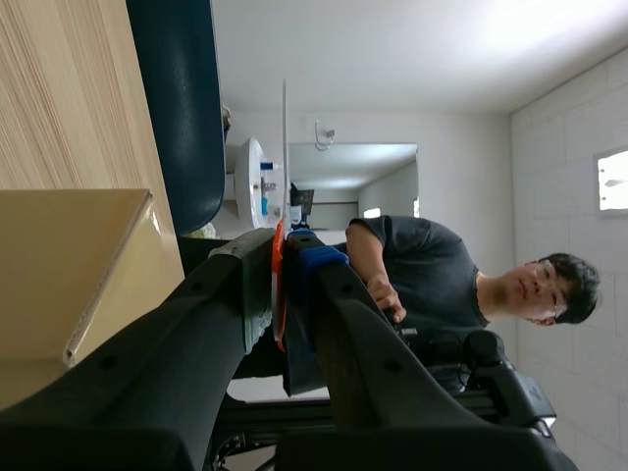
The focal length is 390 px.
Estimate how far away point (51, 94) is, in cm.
27.6
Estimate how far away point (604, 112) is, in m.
1.935
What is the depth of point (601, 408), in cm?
197.1
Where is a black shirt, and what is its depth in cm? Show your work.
Position in the image: (430, 267)
Opposite edges: (399, 216), (460, 340)
Size in the image = √((460 − 399)² + (340 − 216)²) = 138 px
Real size ≈ 38.3 cm
Depth = focal length × real size ÷ size in the image = 390 × 38.3 ÷ 138 = 108.2 cm
